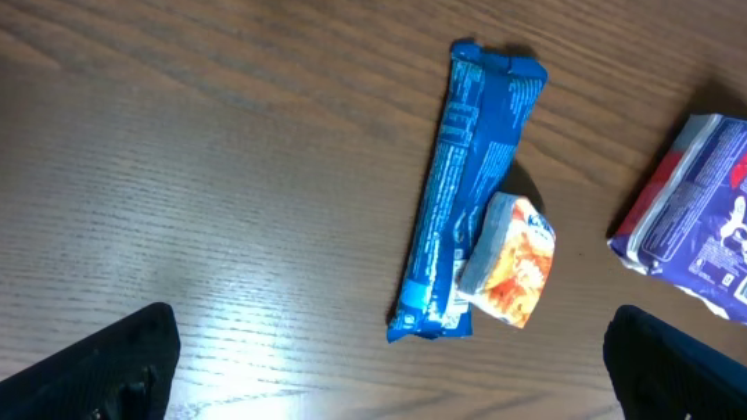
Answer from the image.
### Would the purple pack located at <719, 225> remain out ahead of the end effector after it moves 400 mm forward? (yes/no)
No

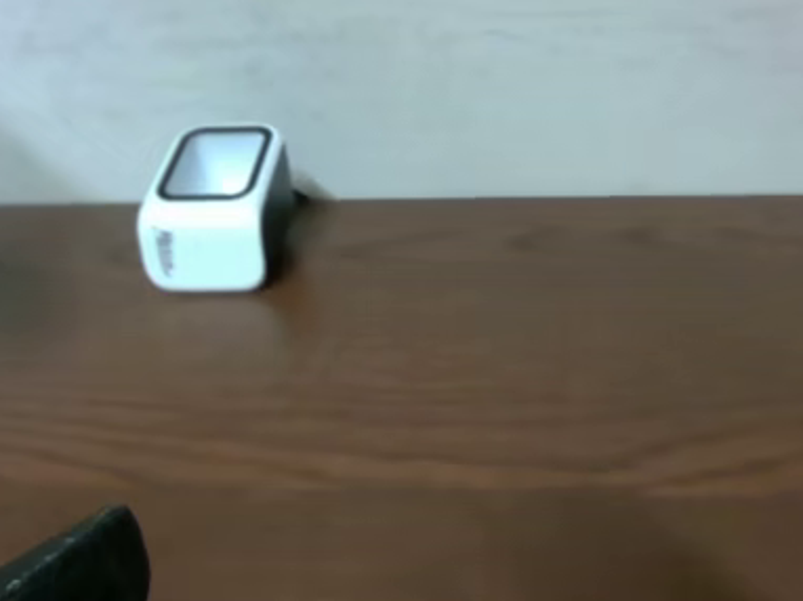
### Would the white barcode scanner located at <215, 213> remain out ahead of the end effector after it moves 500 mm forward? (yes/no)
No

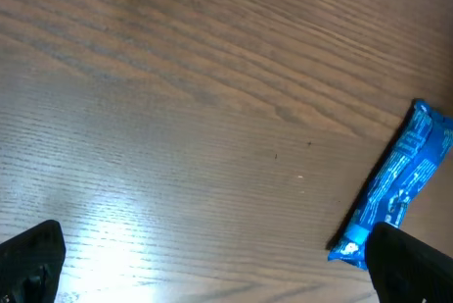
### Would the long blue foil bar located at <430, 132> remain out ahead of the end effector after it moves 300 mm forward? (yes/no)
No

